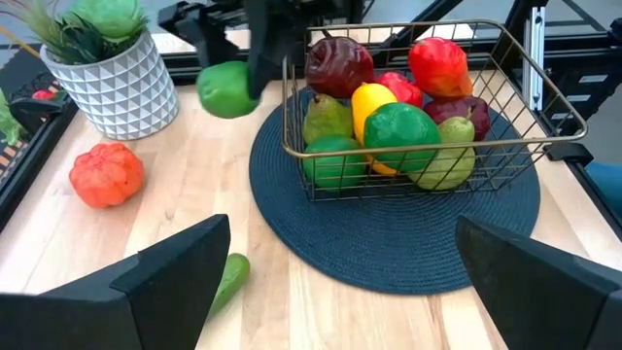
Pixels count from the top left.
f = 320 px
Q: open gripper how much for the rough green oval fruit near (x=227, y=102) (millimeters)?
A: 42 millimeters
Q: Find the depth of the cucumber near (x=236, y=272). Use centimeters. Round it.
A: 31 centimeters
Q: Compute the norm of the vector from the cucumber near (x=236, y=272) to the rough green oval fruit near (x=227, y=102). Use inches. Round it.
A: 6 inches
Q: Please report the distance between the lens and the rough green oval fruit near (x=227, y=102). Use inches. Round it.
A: 10 inches
